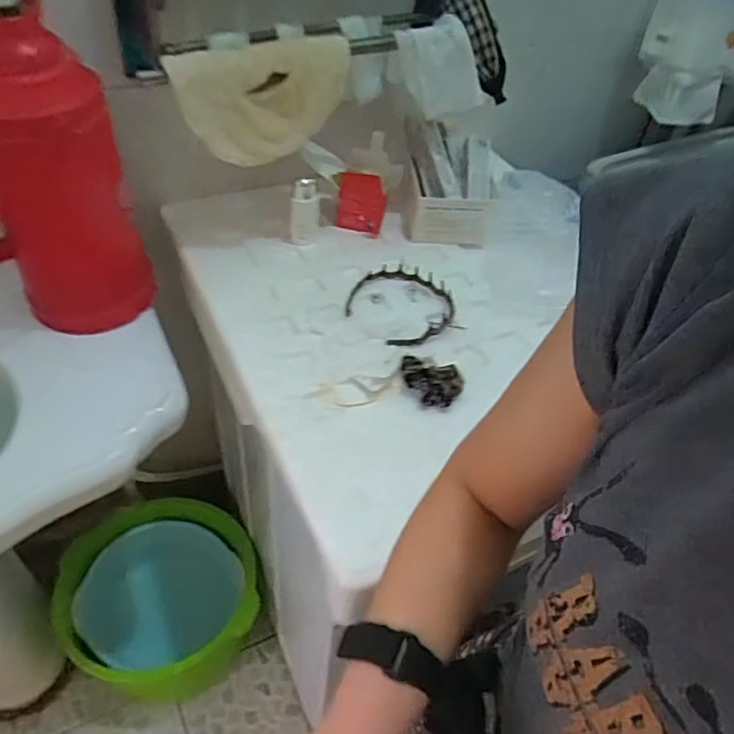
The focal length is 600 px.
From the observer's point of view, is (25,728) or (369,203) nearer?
(369,203)

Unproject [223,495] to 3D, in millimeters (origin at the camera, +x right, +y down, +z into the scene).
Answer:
(-316, 284, 1332)

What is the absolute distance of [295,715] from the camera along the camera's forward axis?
49.30 inches

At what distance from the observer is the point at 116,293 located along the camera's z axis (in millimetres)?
844

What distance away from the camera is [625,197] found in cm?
28.1

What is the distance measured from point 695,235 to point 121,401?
0.678 meters

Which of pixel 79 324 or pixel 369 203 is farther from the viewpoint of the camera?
pixel 369 203

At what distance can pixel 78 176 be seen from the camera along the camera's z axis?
0.703 metres

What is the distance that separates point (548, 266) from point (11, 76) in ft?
2.349

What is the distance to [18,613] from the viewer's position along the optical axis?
1165 millimetres

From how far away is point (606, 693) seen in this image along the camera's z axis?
0.818ft

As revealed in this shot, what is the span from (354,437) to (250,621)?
64.1 centimetres

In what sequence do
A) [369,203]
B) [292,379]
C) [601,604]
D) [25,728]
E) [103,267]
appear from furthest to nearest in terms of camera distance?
[25,728] > [369,203] > [103,267] > [292,379] > [601,604]

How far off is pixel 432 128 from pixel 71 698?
4.129 feet

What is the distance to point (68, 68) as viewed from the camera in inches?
25.32

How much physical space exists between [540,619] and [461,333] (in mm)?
558

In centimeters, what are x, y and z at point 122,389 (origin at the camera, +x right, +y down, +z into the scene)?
(-30.6, 2.9, 75.7)

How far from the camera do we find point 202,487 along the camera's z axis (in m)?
1.337

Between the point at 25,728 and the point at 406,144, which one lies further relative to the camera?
the point at 25,728

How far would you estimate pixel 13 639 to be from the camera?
1.149 metres

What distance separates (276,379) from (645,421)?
1.706 ft

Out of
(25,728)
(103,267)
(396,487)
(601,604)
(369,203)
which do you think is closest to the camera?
(601,604)

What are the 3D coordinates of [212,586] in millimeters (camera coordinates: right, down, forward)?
(-327, 465, 1281)
